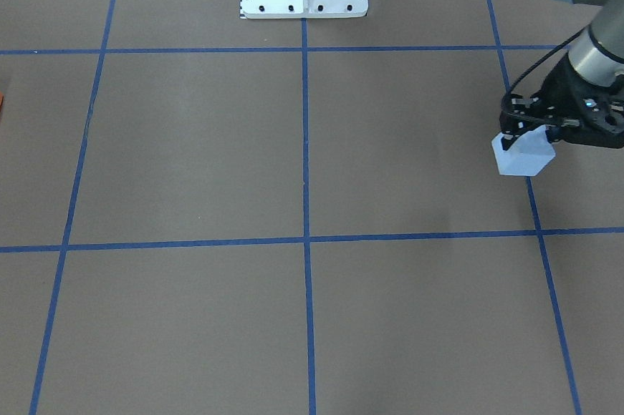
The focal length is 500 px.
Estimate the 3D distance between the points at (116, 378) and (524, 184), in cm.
73.8
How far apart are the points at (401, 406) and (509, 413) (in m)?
0.161
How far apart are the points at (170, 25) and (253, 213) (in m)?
0.451
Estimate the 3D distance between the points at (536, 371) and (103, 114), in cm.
85.9
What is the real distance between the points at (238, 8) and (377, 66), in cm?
31.3
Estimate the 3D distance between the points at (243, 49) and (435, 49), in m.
0.387
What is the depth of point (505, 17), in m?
1.062
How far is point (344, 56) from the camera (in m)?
0.997
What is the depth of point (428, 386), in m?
0.748
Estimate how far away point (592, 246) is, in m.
0.850
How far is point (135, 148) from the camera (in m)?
0.886
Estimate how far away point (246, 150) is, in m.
0.895
